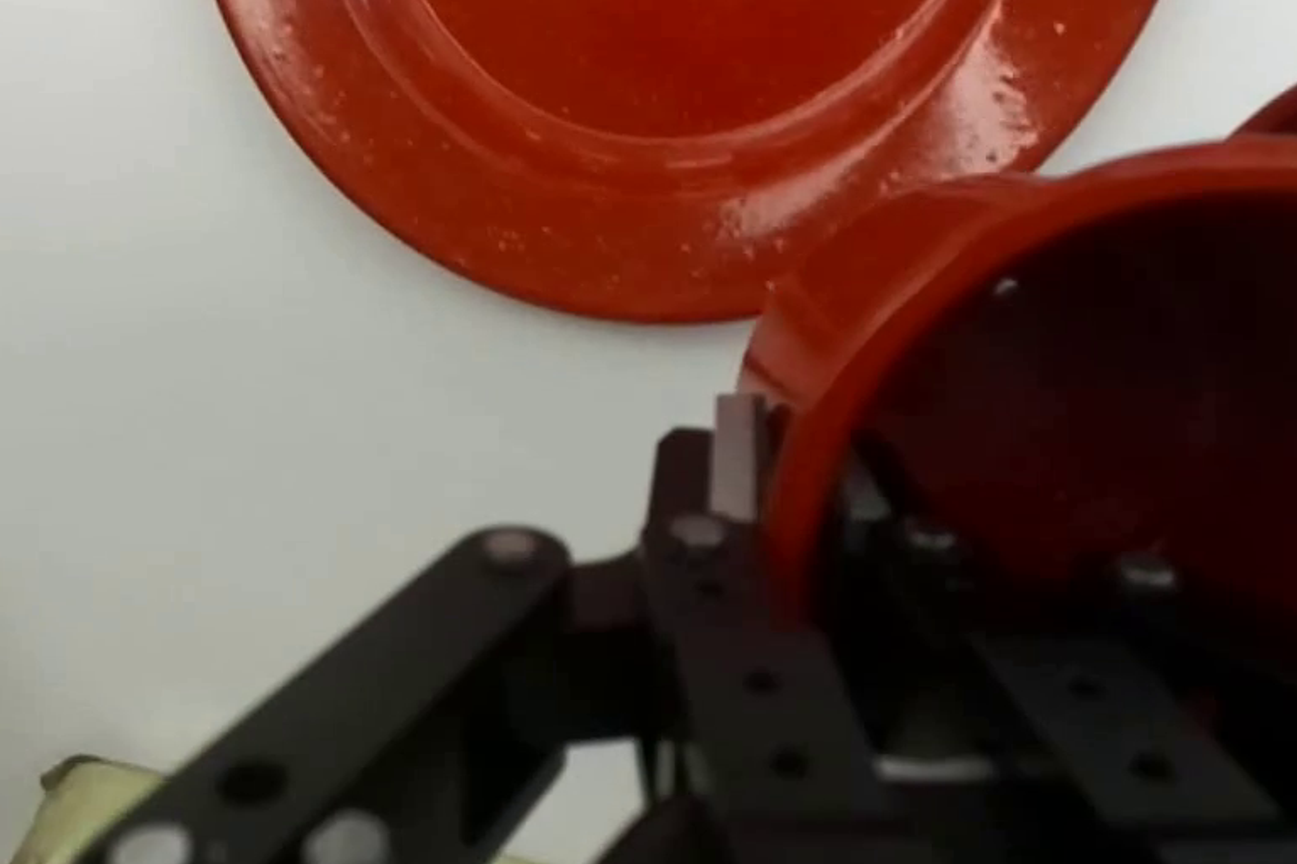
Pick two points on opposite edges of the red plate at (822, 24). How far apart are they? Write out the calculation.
Real span ≈ 24.4 cm
Edge pixels: (232, 30), (1137, 30)
Apparent span = 1137 - 232 = 905 px
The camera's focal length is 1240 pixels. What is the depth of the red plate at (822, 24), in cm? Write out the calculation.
Distance from the camera = focal length × real span / apparent span = 1240 × 24.4 / 905 = 33.4 cm
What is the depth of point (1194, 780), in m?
0.088
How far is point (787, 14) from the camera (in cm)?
34.8
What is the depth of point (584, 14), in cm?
35.3
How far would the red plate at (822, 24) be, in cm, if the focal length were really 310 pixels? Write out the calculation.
Distance from the camera = focal length × real span / apparent span = 310 × 24.4 / 905 = 8.4 cm
